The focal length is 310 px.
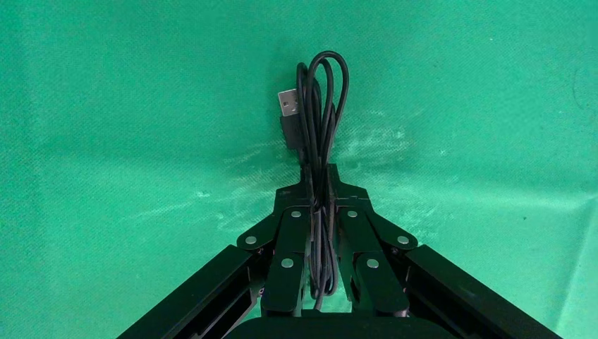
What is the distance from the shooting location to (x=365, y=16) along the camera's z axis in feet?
0.535

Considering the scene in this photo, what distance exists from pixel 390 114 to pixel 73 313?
218mm

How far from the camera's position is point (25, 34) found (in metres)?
0.147

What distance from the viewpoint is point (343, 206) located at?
12.2 centimetres

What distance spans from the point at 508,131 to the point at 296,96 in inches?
5.27

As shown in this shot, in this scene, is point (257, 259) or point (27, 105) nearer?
point (257, 259)

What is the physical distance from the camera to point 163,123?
0.163 metres

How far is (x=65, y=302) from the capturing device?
178 millimetres

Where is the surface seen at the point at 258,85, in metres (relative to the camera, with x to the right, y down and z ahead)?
(-0.023, -0.047, 0.164)

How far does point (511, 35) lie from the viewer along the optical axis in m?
0.174

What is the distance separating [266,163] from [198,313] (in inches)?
4.23

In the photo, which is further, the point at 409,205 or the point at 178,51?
the point at 409,205

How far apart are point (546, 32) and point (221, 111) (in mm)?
191

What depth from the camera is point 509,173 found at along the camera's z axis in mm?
193

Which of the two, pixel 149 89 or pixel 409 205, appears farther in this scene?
pixel 409 205

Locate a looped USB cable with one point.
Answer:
(317,114)

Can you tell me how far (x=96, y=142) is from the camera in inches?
6.33

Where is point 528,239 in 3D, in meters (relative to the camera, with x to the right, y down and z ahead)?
(0.154, 0.045, 0.206)
